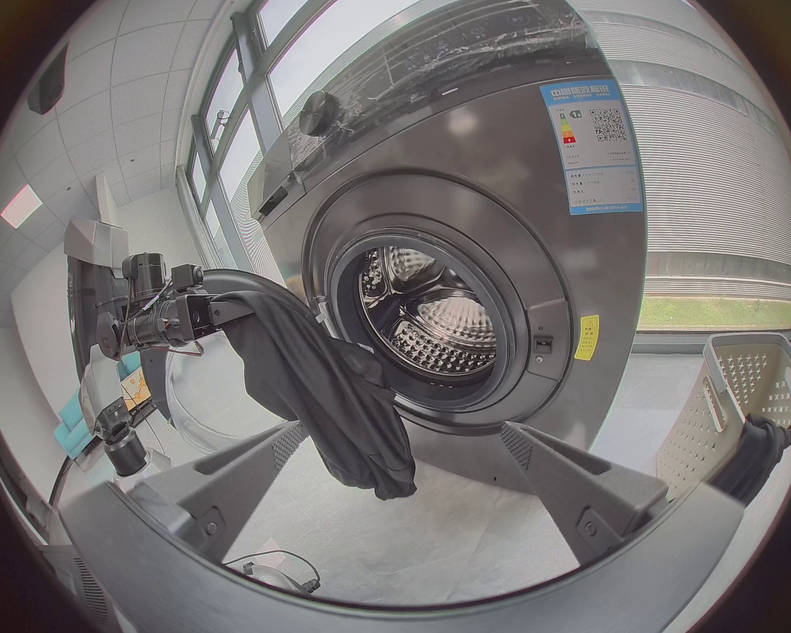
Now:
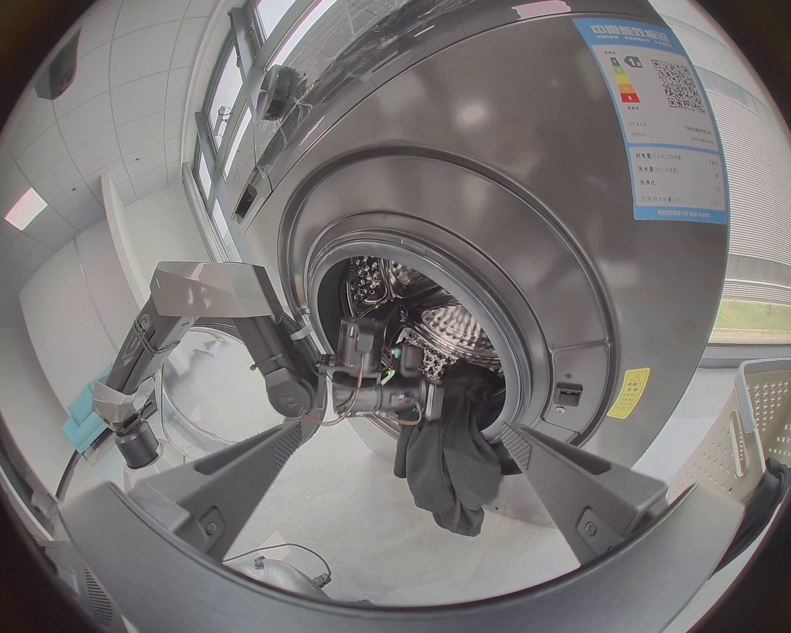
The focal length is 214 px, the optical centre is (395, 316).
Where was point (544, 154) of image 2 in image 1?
[512, 177]
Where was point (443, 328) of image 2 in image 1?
[437, 321]
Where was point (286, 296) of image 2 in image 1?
[305, 285]
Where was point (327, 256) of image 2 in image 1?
[352, 248]
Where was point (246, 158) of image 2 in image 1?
[277, 164]
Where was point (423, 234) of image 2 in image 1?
[433, 230]
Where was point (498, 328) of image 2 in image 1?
[487, 295]
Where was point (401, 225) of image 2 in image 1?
[416, 223]
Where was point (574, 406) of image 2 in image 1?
[549, 354]
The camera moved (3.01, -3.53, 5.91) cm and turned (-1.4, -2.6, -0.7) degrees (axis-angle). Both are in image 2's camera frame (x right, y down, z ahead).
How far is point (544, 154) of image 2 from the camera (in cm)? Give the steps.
Same point in image 1: (512, 177)
Lens distortion: too large to triangulate
Depth by eye ≈ 7.7 cm
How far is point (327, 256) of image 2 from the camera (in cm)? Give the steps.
Same point in image 1: (352, 248)
Lens distortion: small
Corrected for the turn = (352, 248) rotated by (1.4, 2.6, 0.7) degrees = (363, 242)
Shift in x = 363 − 327 = 36 px
Pixels from centre = 363 − 395 = -32 px
Depth = (focal length × move right − pixels from centre × move ahead) ÷ shift = (214 × 3.01 − (-32) × 5.91) ÷ 36 = (644.14 − (-189.12)) ÷ 36 = 833.26 ÷ 36 = 23.1 cm
